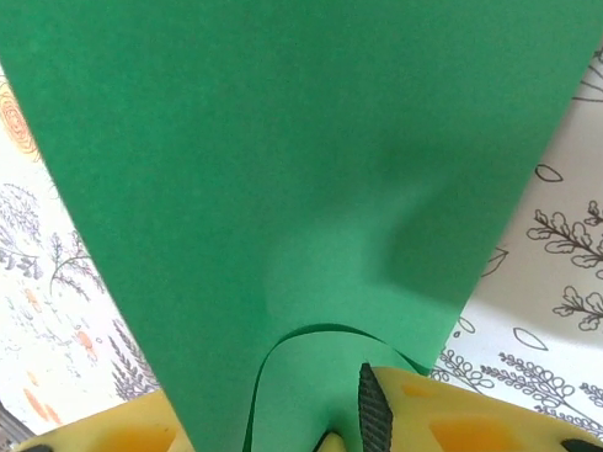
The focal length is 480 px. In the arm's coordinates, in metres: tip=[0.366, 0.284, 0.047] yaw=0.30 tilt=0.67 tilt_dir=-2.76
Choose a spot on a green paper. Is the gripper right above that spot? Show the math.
Green paper: pixel (309, 381)
Where the gripper would land: (303, 388)
Gap right in the picture: about -0.002 m
Gap up in the picture: about -0.004 m
Picture right, in the arm's axes = (cos(yaw), sin(yaw)) = (cos(0.30), sin(0.30)) = (0.955, 0.296)
Picture up, in the arm's axes = (-sin(yaw), cos(yaw)) = (-0.296, 0.955)
Move = gap right * picture right + gap up * picture up = -0.002 * (0.955, 0.296) + (-0.004) * (-0.296, 0.955) = (-0.001, -0.004) m
Target = tip + move = (0.366, 0.284) + (-0.001, -0.004) = (0.365, 0.280) m
Length of the move = sqrt((-0.001)^2 + (-0.004)^2) = 0.004 m
Lined up (within 0.02 m)? 0.004 < 0.02, so yes
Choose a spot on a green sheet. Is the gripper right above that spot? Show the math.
Green sheet: pixel (295, 112)
Where the gripper would land: (303, 388)
Gap right in the picture: about -0.003 m
Gap up in the picture: about 0.053 m
Picture right, in the arm's axes = (cos(yaw), sin(yaw)) = (cos(0.30), sin(0.30)) = (0.955, 0.296)
Picture up, in the arm's axes = (-sin(yaw), cos(yaw)) = (-0.296, 0.955)
Move = gap right * picture right + gap up * picture up = -0.003 * (0.955, 0.296) + 0.053 * (-0.296, 0.955) = (-0.019, 0.050) m
Target = tip + move = (0.366, 0.284) + (-0.019, 0.050) = (0.347, 0.334) m
Length of the move = sqrt((-0.019)^2 + 0.050^2) = 0.053 m
Lined up (within 0.02 m)? 0.053 >= 0.02, so no
